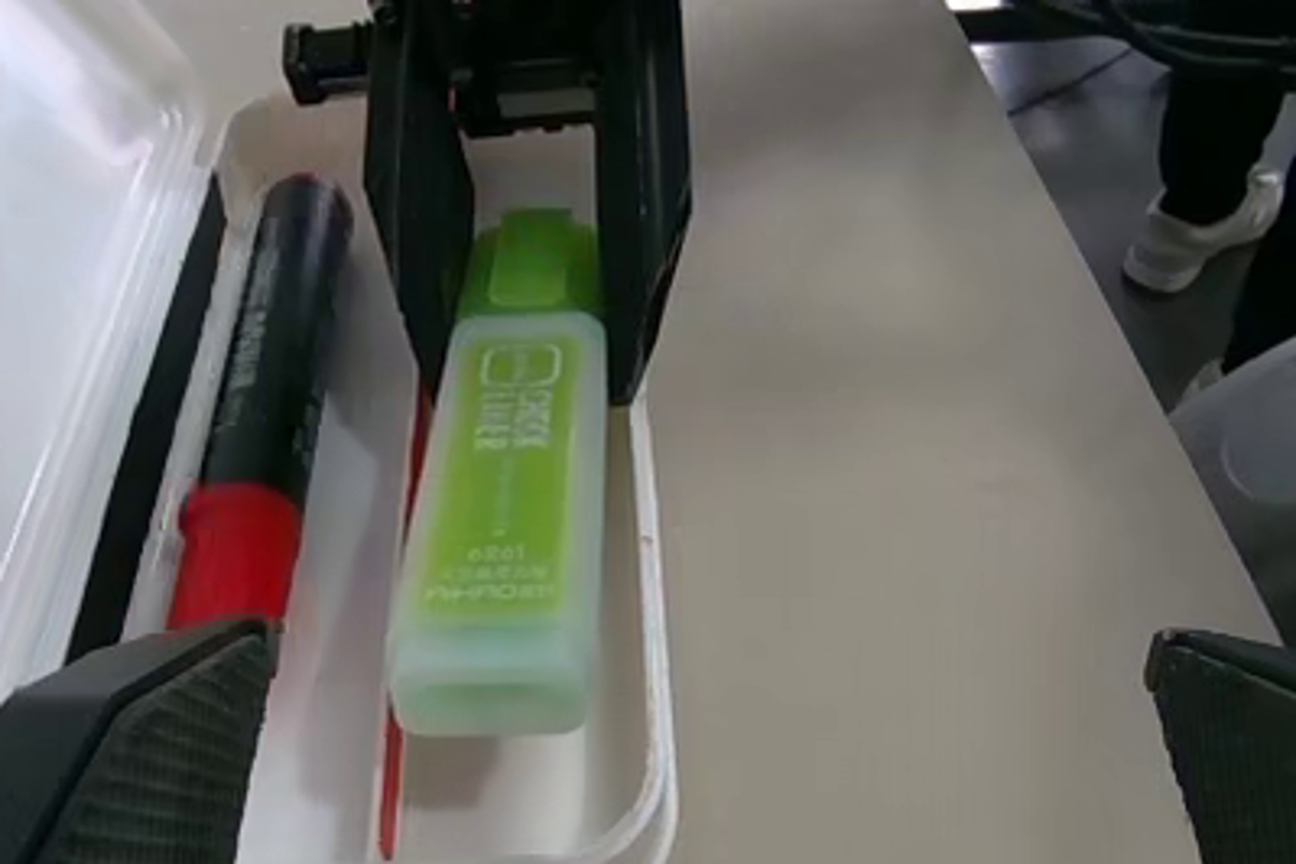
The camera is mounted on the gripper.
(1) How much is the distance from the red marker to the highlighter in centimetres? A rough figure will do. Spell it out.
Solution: Five centimetres
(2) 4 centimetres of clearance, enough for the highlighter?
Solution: Yes
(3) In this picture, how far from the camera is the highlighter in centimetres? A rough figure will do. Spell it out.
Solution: Eighteen centimetres
